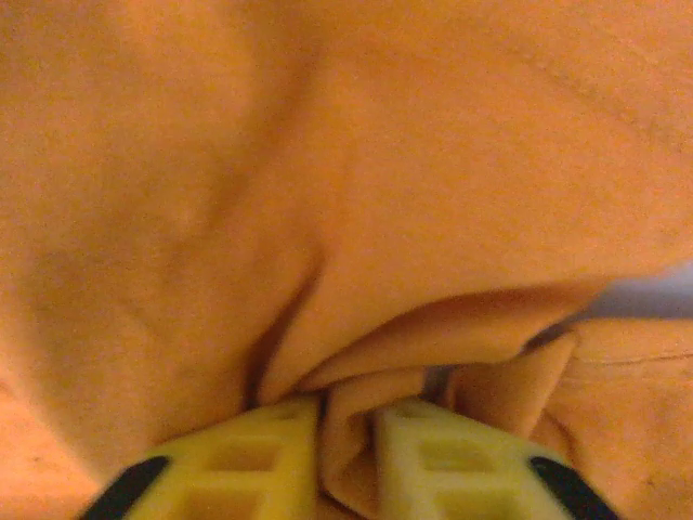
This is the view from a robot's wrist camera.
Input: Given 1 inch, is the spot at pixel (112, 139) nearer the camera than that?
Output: no
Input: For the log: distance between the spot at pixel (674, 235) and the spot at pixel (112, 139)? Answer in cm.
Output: 9 centimeters
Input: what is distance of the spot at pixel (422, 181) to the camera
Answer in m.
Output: 0.06 meters
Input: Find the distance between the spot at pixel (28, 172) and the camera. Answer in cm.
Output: 6 centimeters
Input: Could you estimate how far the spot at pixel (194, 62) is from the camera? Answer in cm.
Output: 6 centimeters
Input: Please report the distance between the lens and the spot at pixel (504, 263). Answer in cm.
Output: 7 centimeters
